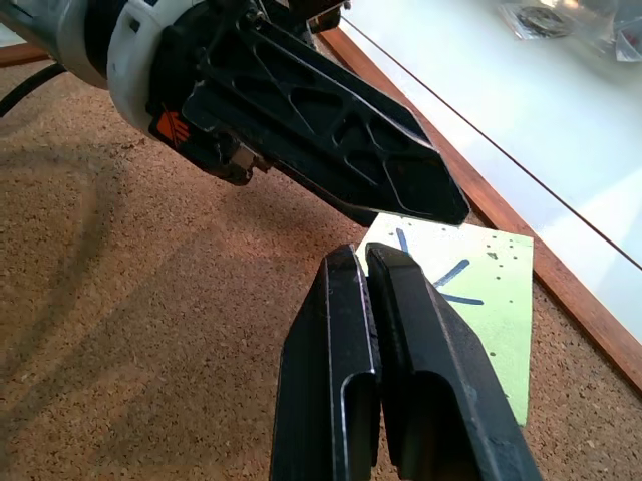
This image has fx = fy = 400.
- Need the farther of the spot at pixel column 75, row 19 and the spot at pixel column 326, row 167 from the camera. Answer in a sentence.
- The spot at pixel column 75, row 19 is more distant.
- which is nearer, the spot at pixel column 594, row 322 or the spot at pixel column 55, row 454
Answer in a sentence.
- That would be the spot at pixel column 55, row 454.
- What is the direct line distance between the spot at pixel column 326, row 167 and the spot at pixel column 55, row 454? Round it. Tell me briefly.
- 5 inches or so.
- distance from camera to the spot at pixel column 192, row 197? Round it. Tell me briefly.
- 8 inches.
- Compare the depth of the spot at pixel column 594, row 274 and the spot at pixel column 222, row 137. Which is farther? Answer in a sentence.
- The spot at pixel column 594, row 274 is farther.
